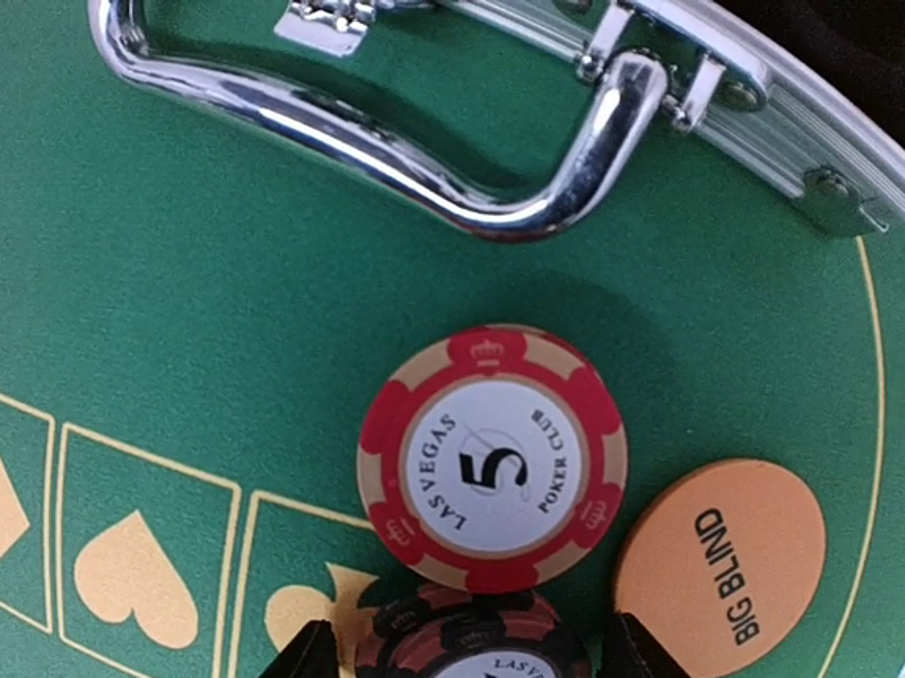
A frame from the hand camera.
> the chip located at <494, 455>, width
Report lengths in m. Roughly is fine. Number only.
0.04
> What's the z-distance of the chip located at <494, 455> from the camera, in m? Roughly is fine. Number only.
0.08
